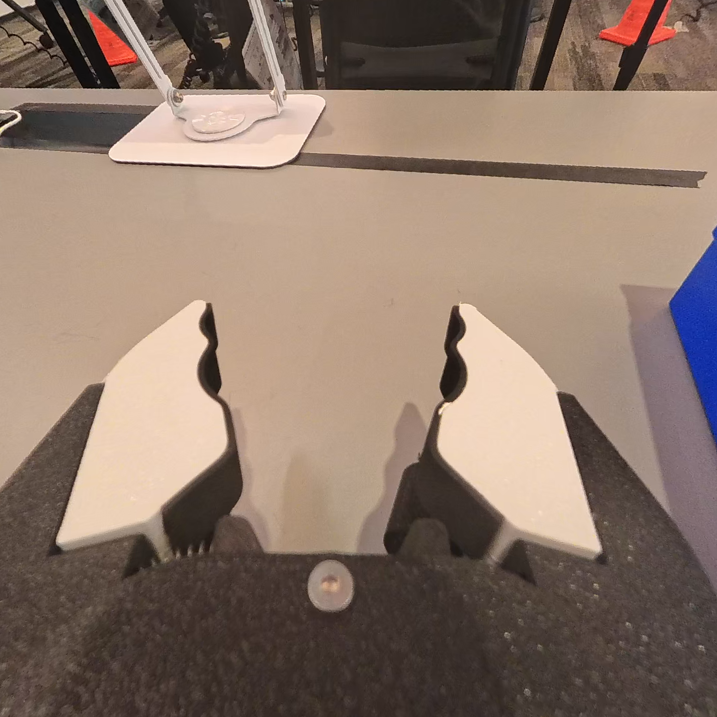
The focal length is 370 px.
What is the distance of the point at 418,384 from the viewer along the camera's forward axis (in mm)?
219

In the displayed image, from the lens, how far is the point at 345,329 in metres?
0.242

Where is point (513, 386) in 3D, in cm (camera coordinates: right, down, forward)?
(3.6, 0.6, 9.2)

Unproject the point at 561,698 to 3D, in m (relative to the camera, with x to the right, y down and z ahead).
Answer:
(0.022, 0.036, 0.045)

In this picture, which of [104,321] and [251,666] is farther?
[104,321]

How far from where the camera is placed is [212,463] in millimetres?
69

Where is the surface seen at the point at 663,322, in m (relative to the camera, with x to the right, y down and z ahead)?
(0.181, -0.024, 0.236)

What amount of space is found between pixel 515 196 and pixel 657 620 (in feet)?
1.041

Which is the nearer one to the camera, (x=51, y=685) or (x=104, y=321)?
(x=51, y=685)

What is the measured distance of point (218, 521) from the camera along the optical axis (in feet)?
0.233

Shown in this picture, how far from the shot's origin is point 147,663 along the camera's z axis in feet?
0.143

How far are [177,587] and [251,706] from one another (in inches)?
0.64

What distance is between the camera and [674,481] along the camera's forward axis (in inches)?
7.38

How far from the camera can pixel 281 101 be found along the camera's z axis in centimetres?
39.1

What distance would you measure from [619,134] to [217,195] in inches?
15.07

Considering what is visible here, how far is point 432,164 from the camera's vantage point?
0.342 m

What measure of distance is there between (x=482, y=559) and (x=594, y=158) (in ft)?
1.270

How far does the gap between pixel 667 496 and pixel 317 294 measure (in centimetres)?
21.4

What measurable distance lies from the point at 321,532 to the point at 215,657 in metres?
0.142

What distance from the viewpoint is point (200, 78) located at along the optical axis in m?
2.394
